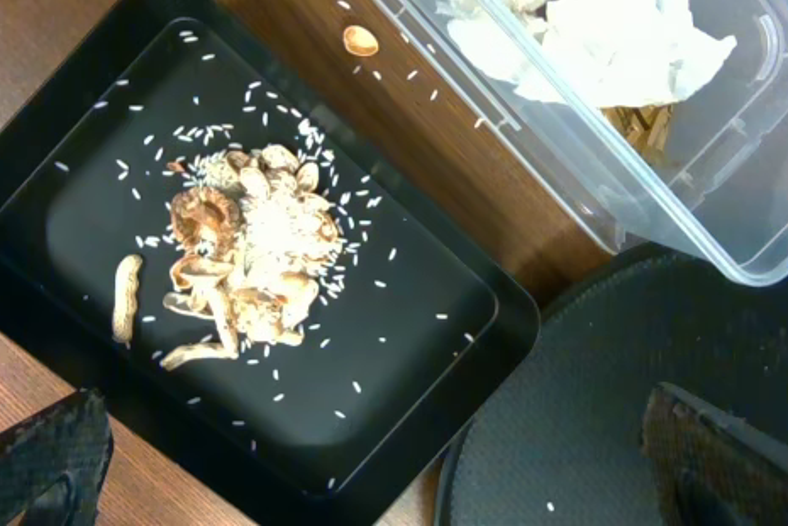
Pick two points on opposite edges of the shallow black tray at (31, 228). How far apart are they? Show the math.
Real size ≈ 27.4 cm
Edge pixels: (29, 100), (428, 463)
Size in pixels = √((428 - 29)² + (463 - 100)²) = 539 px
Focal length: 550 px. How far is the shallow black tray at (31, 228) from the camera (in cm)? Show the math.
Distance = focal length · real size / size in pixels = 550 · 27.4 / 539 = 28.0 cm
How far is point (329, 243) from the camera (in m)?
0.312
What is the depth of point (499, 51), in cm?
28.6
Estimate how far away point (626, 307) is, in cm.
34.7
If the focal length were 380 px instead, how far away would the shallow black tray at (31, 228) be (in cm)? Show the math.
Distance = focal length · real size / size in pixels = 380 · 27.4 / 539 = 19.3 cm
